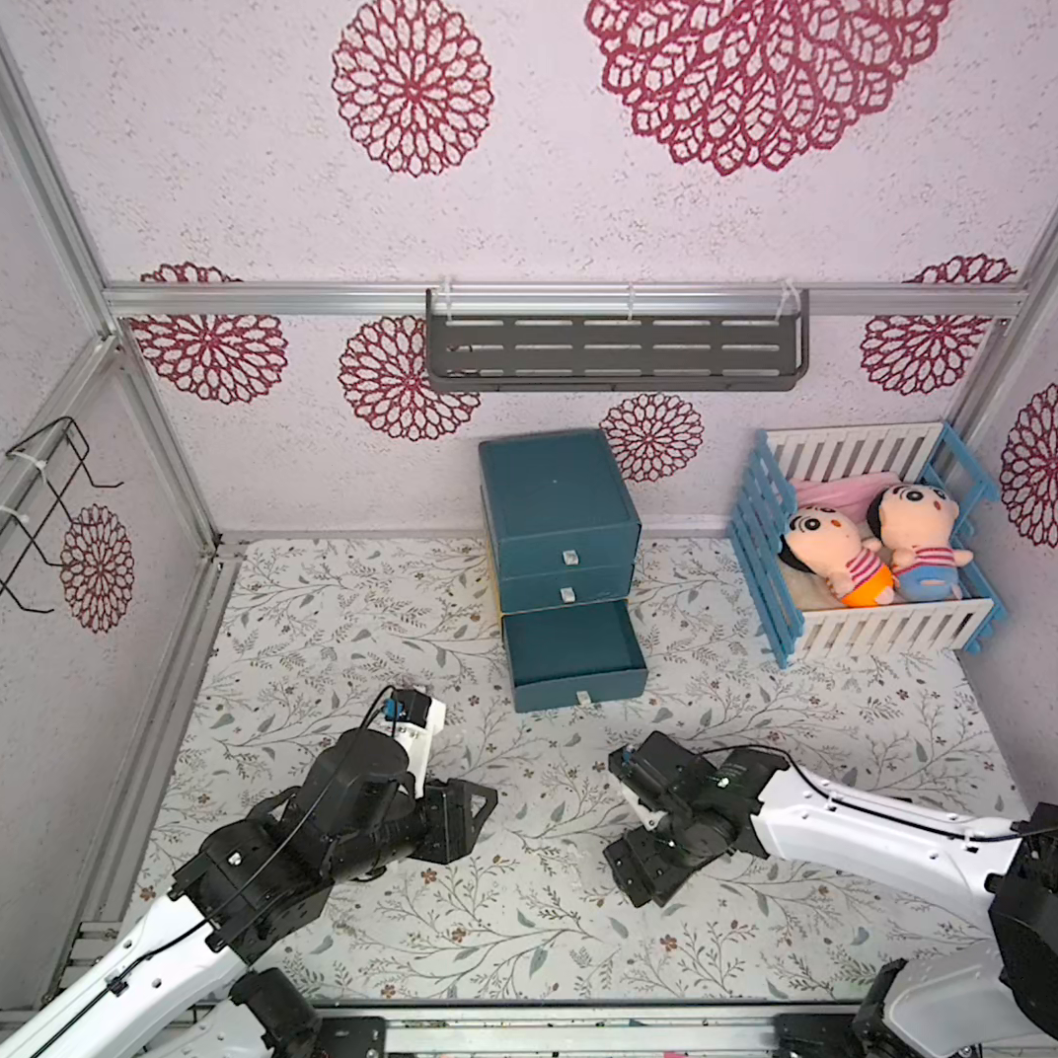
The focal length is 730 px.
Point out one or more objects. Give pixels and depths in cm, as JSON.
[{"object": "pink crib blanket", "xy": [855, 493], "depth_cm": 114.8}, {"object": "plush doll blue shorts", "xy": [913, 522], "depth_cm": 104.2}, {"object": "blue white toy crib", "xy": [858, 537], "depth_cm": 105.8}, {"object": "plush doll orange shorts", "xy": [857, 568], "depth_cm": 104.2}]
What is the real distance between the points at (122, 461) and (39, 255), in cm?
27.3
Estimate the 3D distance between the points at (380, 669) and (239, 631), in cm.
23.8
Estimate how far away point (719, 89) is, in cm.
79.0
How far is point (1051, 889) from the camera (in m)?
0.432
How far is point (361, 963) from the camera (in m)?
0.816
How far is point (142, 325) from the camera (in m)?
0.991
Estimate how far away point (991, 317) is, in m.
0.981
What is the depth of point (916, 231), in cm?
91.1
